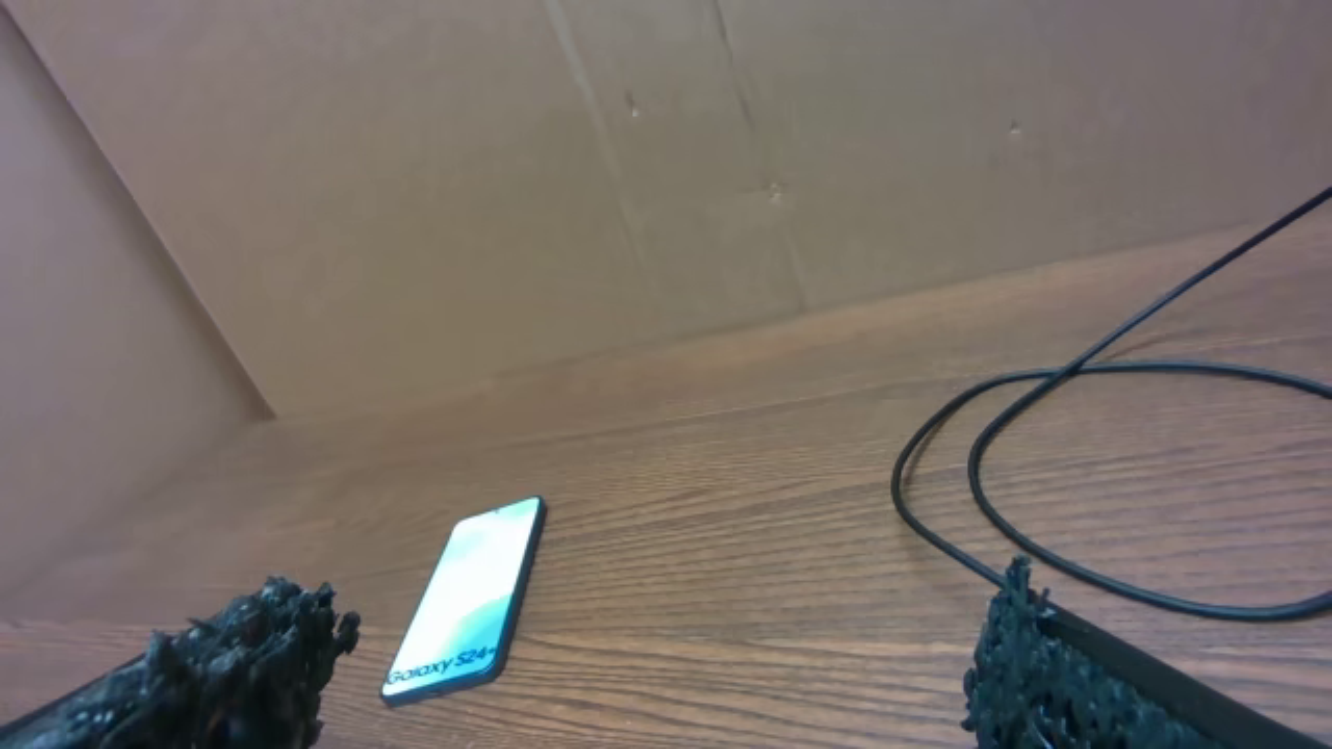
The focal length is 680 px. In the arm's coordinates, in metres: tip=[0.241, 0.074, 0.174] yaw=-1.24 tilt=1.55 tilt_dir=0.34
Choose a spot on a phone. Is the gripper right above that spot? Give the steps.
Phone: at (450, 656)
Going straight down, the gripper lands: below the image
Error right in the image ~ -0.197 m
Error up in the image ~ 0.203 m
Image right, in the arm's axes = (cos(yaw), sin(yaw)) = (cos(-1.24), sin(-1.24)) = (0.325, -0.946)
Image up, in the arm's axes = (-sin(yaw), cos(yaw)) = (0.946, 0.325)
Move = error right * image right + error up * image up = -0.197 * (0.325, -0.946) + 0.203 * (0.946, 0.325) = (0.128, 0.252) m
Goal = tip + move = (0.241, 0.074) + (0.128, 0.252) = (0.369, 0.326) m
Length of the move = sqrt(0.128**2 + 0.252**2) = 0.283 m
Lined up (within 0.02 m)? 0.283 >= 0.02, so no
